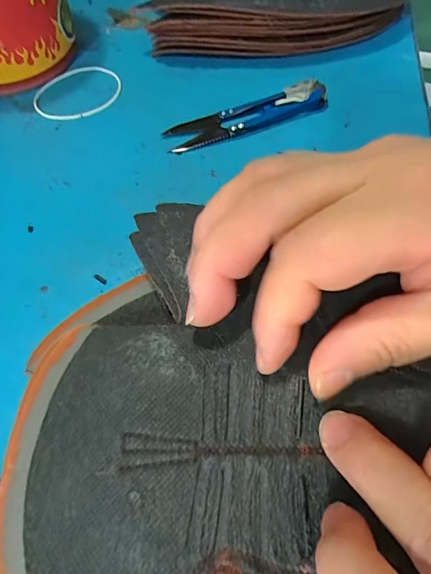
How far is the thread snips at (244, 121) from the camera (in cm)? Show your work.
Edges: (170, 150), (326, 96)
True size ≈ 10.3 cm
Size in the image = √((326 − 170)² + (150 − 96)²) = 165 px
Focal length ≈ 430 px
Distance from the camera = focal length × true size ÷ size in the image = 430 × 10.3 ÷ 165 = 26.8 cm
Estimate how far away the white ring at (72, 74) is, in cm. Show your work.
Edges: (33, 104), (121, 83)
True size ≈ 6.1 cm
Size in the image = √((121 − 33)² + (104 − 83)²) = 90 px
Distance from the camera = focal length × true size ÷ size in the image = 430 × 6.1 ÷ 90 = 29.1 cm
